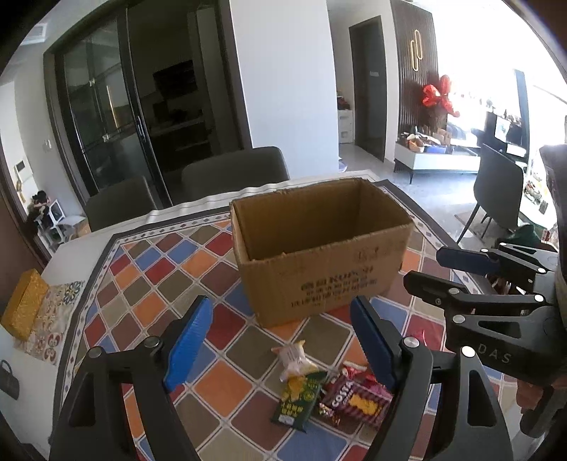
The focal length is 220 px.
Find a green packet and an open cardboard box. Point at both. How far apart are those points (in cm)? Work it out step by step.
Green packet: pixel (301, 394), depth ≈ 22.2 cm
Open cardboard box: pixel (319, 248), depth ≈ 22.9 cm
Gap in the image plane ≈ 18.2 cm
Depth gap = 22.9 - 22.2 = 0.7 cm
Distance = √(gap in the image plane² + depth gap²) = √(18.2² + 0.7²) = 18.2 cm
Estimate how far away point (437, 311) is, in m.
0.29
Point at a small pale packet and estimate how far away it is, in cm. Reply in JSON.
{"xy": [294, 358], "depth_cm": 25.1}
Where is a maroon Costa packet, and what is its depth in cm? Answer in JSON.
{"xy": [354, 397], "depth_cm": 20.3}
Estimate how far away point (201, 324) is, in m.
0.10
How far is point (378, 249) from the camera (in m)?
0.25
